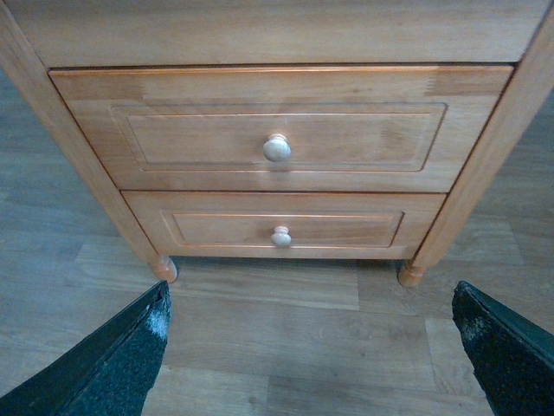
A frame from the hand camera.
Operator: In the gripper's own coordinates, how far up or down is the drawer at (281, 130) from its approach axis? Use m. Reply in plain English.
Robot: Go 0.023 m down.
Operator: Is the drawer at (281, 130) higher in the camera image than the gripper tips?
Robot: Yes.
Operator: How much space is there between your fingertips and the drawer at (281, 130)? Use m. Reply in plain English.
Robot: Around 0.234 m, I'd say.
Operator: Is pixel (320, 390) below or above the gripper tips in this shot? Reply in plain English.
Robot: In the shot, pixel (320, 390) is below the gripper tips.
